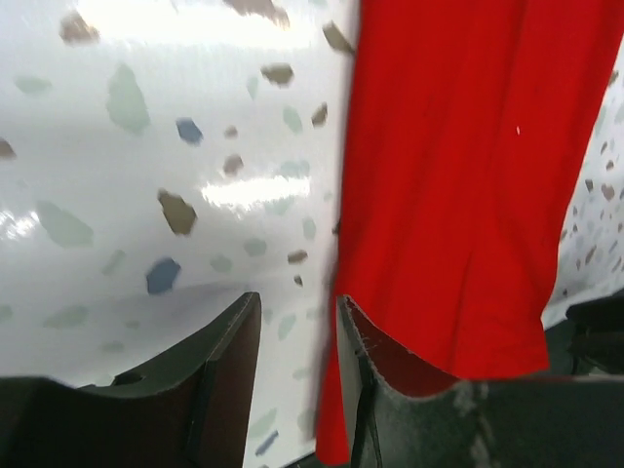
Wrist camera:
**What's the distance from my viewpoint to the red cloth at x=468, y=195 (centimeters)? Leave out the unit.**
22.3

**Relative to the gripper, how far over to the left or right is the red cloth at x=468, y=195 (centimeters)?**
9.7 right

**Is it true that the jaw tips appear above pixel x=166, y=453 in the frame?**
yes

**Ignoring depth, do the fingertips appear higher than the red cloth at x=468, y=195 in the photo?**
no

